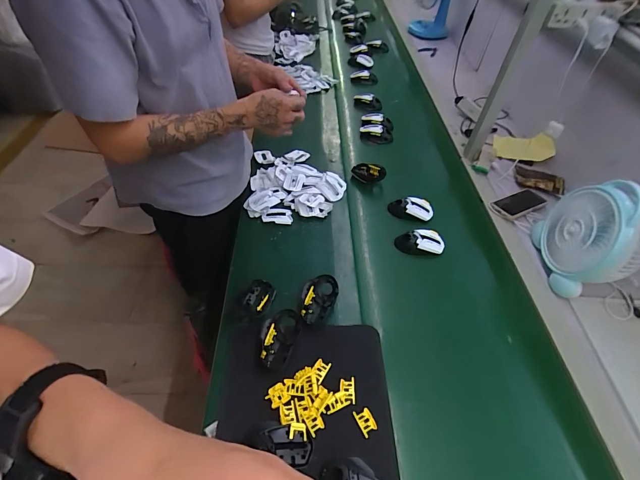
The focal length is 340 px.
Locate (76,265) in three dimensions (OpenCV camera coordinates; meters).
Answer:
(-1.267, 0.136, 1.783)

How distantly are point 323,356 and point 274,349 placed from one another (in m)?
0.100

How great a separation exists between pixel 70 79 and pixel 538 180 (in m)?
1.216

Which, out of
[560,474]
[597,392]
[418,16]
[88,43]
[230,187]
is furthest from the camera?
[418,16]

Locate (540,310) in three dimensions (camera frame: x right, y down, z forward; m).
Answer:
(0.530, 0.171, 0.822)

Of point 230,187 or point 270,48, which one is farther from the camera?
point 270,48

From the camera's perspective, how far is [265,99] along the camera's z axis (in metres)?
0.686

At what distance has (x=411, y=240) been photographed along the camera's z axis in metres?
0.891

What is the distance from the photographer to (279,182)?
103.2 cm

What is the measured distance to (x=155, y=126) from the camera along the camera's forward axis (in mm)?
605

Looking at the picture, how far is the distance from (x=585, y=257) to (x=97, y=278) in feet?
6.613

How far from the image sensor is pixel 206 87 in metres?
0.683

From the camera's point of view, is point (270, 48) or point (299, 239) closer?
point (299, 239)

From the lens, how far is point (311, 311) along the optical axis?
2.435 ft

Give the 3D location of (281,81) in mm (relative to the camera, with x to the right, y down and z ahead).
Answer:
(-88, -364, 786)

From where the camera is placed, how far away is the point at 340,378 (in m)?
0.647

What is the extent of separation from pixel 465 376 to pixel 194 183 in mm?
714

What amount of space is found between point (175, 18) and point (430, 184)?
95.8cm

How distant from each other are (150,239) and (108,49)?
1549mm

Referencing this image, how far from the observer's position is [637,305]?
80.2 cm

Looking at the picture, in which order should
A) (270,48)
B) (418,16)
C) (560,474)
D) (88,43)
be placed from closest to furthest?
(88,43), (560,474), (270,48), (418,16)

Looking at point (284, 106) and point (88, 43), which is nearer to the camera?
point (88, 43)

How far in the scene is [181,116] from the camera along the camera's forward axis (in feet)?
2.072
